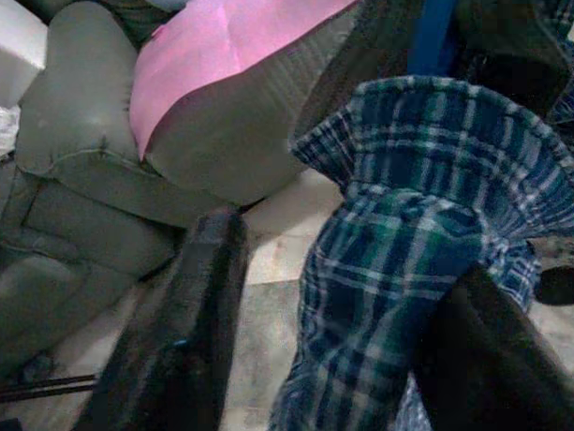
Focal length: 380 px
Can you tell how far the spot at (x=131, y=54) is from the camera?
The camera is separated from the spot at (x=131, y=54) by 96 centimetres.
Can you tell how far the spot at (x=232, y=155) is from the camera?
The camera is separated from the spot at (x=232, y=155) by 82 centimetres.
Can you tell how far the spot at (x=386, y=158) is from the camera?
The camera is separated from the spot at (x=386, y=158) by 9 centimetres.
Can you tell how far the spot at (x=438, y=210) is from the camera?
The camera is separated from the spot at (x=438, y=210) by 8 centimetres.
Can you tell how far the spot at (x=16, y=282) is from the camera?
The camera is separated from the spot at (x=16, y=282) by 91 centimetres.
